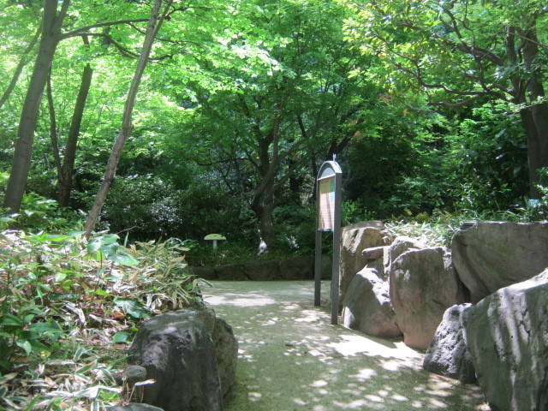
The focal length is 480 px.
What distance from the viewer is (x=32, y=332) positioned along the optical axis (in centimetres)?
214

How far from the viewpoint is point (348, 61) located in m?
10.9

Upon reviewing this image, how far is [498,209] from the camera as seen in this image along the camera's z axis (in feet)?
21.8

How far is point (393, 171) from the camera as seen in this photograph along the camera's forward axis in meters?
13.5

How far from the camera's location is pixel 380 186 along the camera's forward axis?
13766mm

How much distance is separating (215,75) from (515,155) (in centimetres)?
514

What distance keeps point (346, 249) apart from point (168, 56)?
3850mm

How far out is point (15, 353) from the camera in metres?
2.16

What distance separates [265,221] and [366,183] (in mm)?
4093

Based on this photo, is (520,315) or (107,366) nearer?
(107,366)

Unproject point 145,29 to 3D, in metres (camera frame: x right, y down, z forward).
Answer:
(-1.96, -2.68, 7.23)

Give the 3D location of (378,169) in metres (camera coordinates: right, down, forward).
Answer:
(2.94, -1.03, 13.41)

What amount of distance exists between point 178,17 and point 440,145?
11380 mm

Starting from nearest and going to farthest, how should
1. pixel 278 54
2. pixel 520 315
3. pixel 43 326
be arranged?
pixel 43 326 → pixel 520 315 → pixel 278 54

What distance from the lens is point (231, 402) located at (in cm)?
357

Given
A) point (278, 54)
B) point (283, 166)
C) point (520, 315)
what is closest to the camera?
point (520, 315)

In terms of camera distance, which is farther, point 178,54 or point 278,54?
point 278,54

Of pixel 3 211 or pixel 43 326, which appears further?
pixel 3 211

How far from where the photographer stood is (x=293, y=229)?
482 inches

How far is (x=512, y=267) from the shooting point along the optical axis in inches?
169

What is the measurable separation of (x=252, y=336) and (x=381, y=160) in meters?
9.16

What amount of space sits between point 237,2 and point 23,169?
375cm

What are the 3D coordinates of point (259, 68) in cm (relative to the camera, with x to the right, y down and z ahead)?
(-23, -220, 766)
